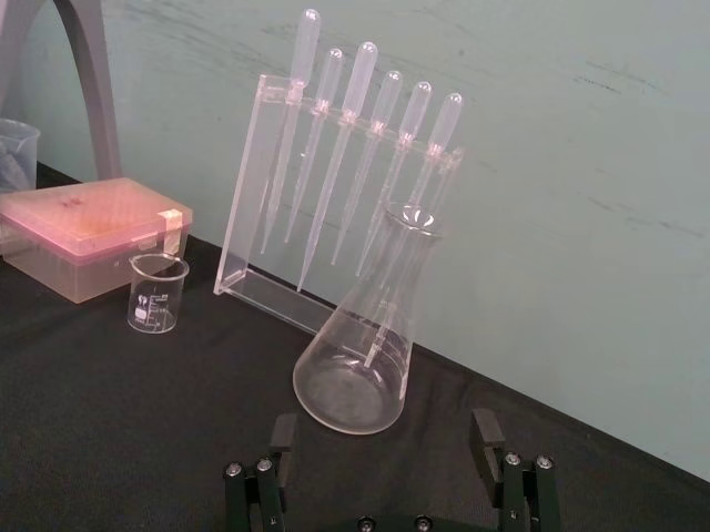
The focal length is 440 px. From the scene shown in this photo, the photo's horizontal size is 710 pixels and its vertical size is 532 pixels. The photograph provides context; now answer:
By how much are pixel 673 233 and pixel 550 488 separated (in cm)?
52.2

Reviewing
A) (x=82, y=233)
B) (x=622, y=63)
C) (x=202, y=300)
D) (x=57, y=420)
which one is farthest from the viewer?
(x=622, y=63)

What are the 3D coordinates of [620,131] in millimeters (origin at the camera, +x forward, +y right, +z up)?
(519, 313, 170)

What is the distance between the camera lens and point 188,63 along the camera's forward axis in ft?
2.273

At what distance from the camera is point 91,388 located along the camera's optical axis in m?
0.267

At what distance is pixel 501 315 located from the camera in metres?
0.641

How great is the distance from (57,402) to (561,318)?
585 mm

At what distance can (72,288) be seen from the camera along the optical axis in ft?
1.049

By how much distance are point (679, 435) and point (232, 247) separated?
0.656m

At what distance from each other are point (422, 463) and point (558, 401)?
44.0cm

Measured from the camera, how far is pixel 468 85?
56.3cm

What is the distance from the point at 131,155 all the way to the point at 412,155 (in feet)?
2.169

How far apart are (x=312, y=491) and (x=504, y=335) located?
1.527 feet

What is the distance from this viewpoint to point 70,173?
0.830m

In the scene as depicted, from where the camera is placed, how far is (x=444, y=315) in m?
0.673

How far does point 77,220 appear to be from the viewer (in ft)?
1.063

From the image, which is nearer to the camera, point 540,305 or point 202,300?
point 202,300

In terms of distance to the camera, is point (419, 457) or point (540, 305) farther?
point (540, 305)

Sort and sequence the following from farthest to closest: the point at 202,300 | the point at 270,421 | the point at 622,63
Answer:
the point at 622,63 → the point at 202,300 → the point at 270,421

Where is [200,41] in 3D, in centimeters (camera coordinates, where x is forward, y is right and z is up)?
(67.4, -24.8, 36.1)

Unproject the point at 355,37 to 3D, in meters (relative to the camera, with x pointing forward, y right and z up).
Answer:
(0.597, -0.005, 0.325)

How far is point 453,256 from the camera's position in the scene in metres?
0.640

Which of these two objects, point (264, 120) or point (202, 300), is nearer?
point (264, 120)
